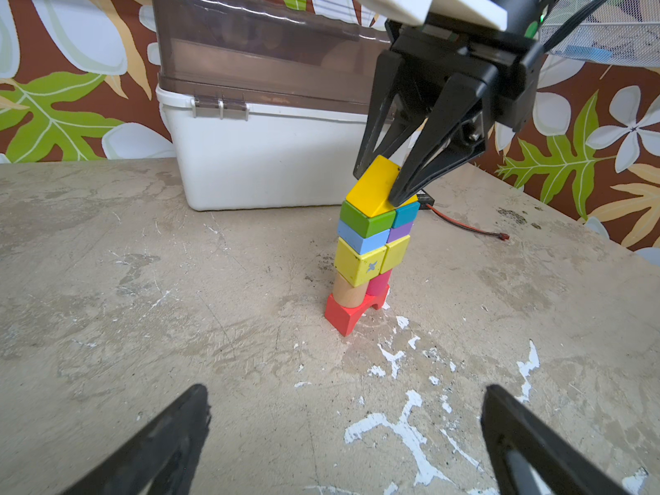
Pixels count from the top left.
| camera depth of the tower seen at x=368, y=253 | 0.21 m |
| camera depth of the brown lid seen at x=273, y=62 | 0.30 m |
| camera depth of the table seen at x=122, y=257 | 0.30 m |
